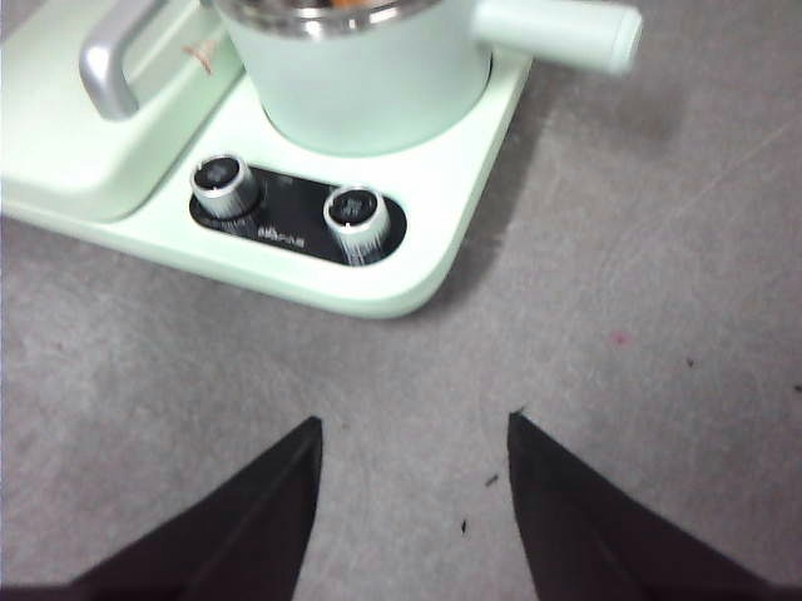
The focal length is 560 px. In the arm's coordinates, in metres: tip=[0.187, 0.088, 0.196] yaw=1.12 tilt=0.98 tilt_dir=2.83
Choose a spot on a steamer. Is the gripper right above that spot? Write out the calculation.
Steamer: at (357, 83)
Going straight down, the gripper lands at: (483, 571)
Error right in the image ≈ -0.042 m
Error up in the image ≈ 0.213 m
Image right, in the arm's axes = (cos(yaw), sin(yaw)) = (cos(1.12), sin(1.12)) = (0.436, 0.900)
Image up, in the arm's axes = (-sin(yaw), cos(yaw)) = (-0.900, 0.436)
Move = error right · image right + error up · image up = -0.042 · (0.436, 0.900) + 0.213 · (-0.900, 0.436) = (-0.210, 0.055) m
Goal = tip + move = (0.187, 0.088) + (-0.210, 0.055) = (-0.023, 0.143) m
Distance to move = √((-0.210)² + 0.055²) = 0.217 m
Lined up (within 0.02 m)? 0.217 ≥ 0.02, so no
